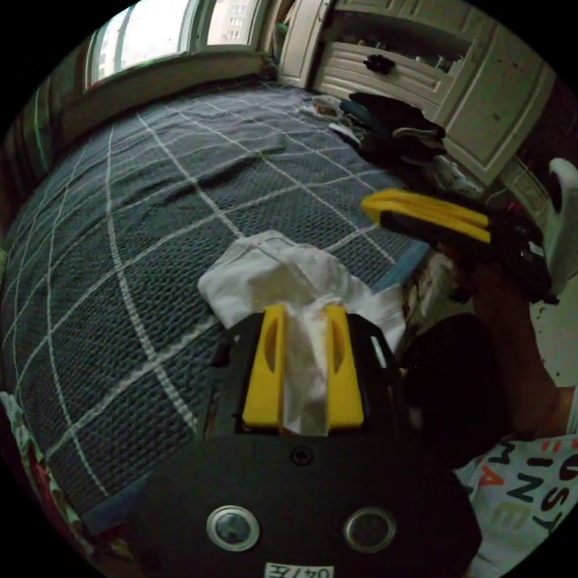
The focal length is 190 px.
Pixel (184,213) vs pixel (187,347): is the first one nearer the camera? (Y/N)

N

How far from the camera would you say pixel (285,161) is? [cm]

43.4

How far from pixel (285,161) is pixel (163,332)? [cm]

45.8

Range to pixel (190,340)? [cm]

19.5

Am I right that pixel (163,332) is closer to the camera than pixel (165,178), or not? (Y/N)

Y

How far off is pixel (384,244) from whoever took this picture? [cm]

32.2

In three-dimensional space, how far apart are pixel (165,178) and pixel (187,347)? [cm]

38.0

